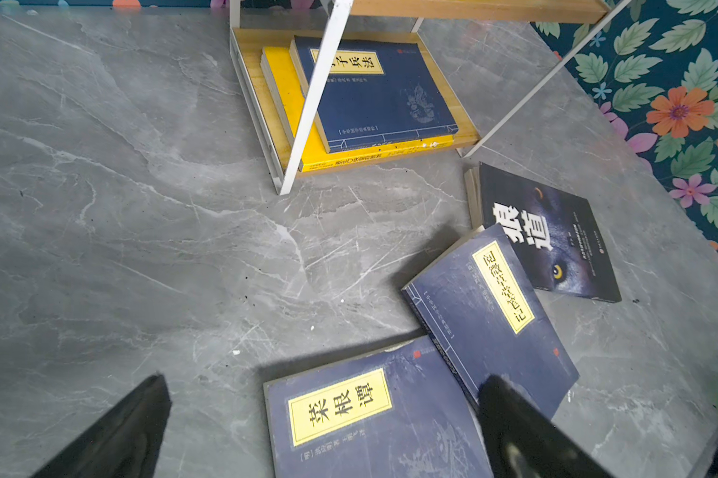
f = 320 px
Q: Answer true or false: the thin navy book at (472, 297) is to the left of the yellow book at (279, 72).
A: false
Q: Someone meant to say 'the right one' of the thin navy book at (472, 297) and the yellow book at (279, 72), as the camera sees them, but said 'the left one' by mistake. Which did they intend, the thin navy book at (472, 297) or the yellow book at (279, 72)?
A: the thin navy book
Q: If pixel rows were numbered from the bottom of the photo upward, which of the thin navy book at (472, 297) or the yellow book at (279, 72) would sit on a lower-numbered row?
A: the thin navy book
